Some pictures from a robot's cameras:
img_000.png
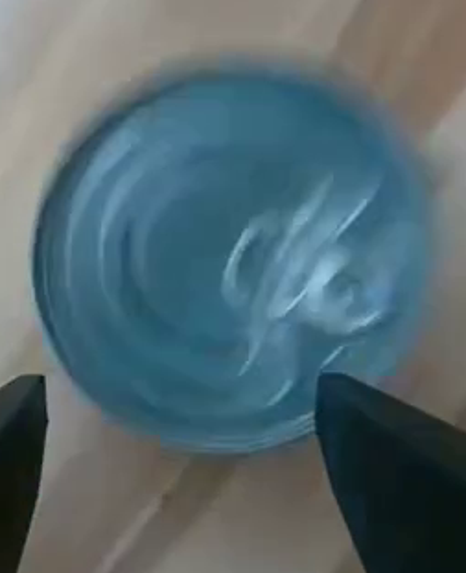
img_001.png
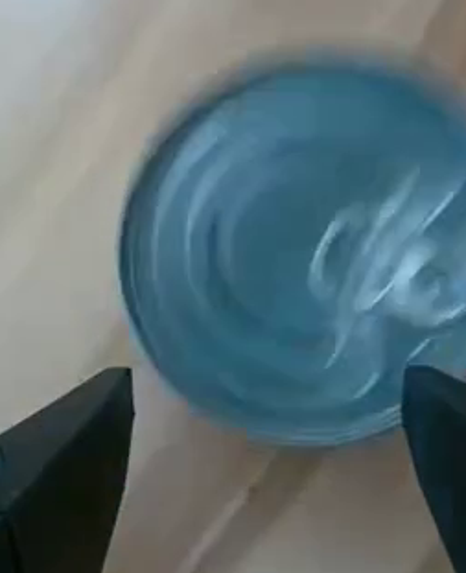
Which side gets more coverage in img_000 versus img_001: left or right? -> right
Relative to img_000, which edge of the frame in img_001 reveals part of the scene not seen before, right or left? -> left
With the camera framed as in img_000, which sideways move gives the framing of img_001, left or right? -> left
